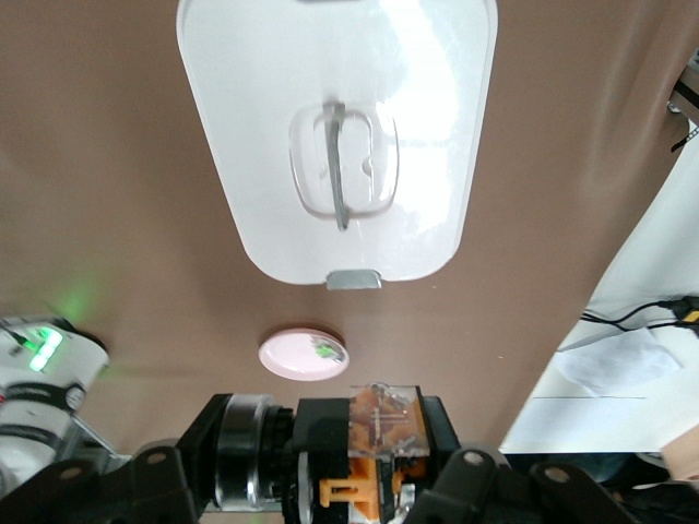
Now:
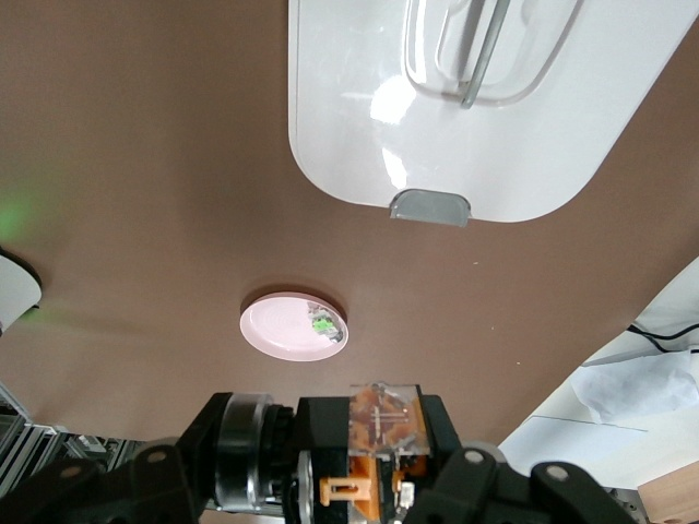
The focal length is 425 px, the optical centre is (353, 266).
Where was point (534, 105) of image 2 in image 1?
[396, 212]
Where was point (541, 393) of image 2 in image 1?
[531, 378]
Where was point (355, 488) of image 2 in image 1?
moved
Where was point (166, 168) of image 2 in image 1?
[179, 258]
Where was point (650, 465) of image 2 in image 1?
[663, 428]
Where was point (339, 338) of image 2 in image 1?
[341, 359]
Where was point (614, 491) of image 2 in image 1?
[639, 456]
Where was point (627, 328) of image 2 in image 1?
[581, 317]
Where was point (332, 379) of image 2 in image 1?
[347, 390]
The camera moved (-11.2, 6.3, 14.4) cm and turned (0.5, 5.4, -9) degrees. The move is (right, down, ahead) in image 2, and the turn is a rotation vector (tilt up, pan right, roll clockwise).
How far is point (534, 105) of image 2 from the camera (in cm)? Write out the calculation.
Same point in image 1: (396, 212)
Lens distortion: small
With the camera's turn undone = (396, 212) rotated by (-0.5, -5.4, 9) degrees = (363, 220)
Disparity in x = 363 - 534 = -171 px
Pixels from centre = 363 - 353 = 10 px
Depth = (focal length * move right - pixels from centre * move ahead) / disparity = (425 * (-11.2) - 10 * 14.4) / (-171) = (-4760 - 144) / (-171) = -4904 / (-171) = 28.7 cm
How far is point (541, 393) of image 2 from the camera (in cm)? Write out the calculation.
Same point in image 1: (531, 378)
Lens distortion: small
With the camera's turn undone = (531, 378) rotated by (-0.5, -5.4, 9) degrees = (467, 401)
Disparity in x = 467 - 541 = -74 px
Pixels from centre = 467 - 353 = 114 px
Depth = (focal length * move right - pixels from centre * move ahead) / disparity = (425 * (-11.2) - 114 * 14.4) / (-74) = (-4760 - 1641.6) / (-74) = -6401.6 / (-74) = 86.5 cm
